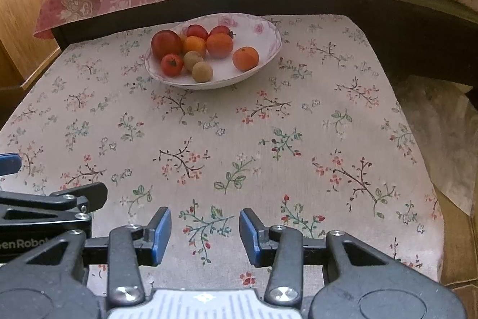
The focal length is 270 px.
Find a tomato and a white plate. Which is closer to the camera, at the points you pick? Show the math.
Tomato: pixel (172, 65), depth ~ 32.6 cm
White plate: pixel (252, 30), depth ~ 36.3 cm
Comparison: 32.6 < 36.3
Closer: tomato
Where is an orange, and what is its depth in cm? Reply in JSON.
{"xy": [192, 43], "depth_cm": 33.9}
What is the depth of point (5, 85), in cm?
81.1
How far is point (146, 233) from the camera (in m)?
0.10
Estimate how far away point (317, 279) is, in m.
0.17
